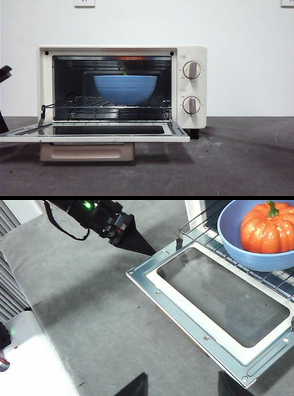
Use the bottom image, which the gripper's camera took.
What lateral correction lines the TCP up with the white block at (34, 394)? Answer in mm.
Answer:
left by 225 millimeters
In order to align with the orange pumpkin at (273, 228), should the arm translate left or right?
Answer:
right
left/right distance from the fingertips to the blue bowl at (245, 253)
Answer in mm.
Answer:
right by 76 millimeters
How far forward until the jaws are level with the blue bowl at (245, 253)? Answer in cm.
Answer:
21.1 centimeters
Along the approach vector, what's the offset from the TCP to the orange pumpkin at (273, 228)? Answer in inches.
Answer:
8.8 inches
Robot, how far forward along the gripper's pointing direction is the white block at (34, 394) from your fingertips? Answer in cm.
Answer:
22.3 centimeters
